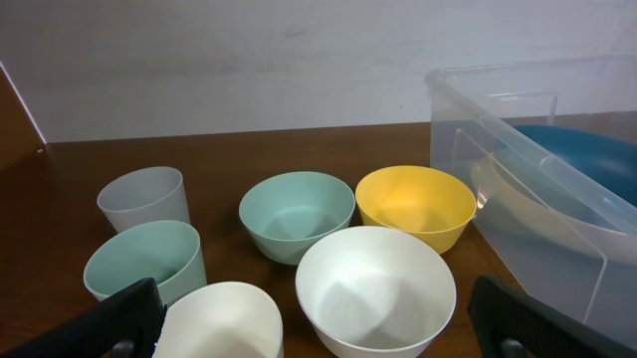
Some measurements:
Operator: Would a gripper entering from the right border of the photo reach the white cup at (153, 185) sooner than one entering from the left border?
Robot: no
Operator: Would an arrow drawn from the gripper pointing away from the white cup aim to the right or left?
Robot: right
